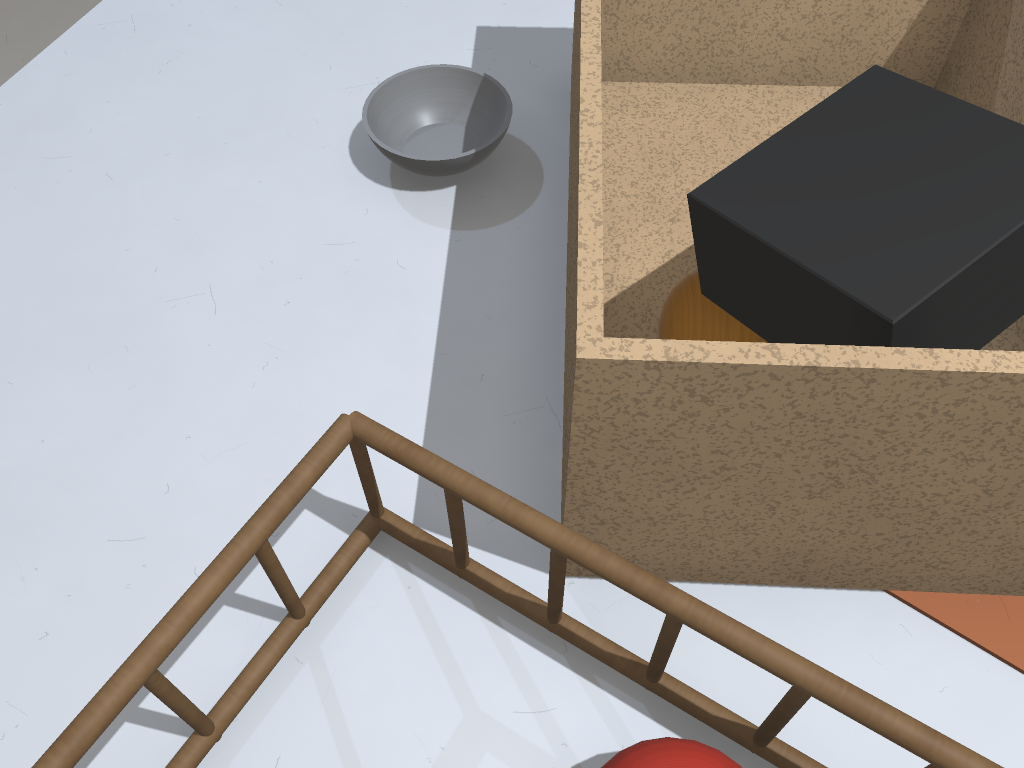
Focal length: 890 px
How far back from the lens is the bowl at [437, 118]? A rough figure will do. It's 24 inches away.
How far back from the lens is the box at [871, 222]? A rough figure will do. It's 13 inches away.
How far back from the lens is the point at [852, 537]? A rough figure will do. It's 15 inches away.
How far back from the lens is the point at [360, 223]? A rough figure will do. It's 22 inches away.
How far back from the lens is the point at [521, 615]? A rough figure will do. It's 16 inches away.
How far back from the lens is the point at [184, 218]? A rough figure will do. It's 22 inches away.
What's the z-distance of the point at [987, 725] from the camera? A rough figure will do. About 15 inches from the camera.
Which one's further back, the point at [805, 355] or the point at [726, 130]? The point at [726, 130], by depth.
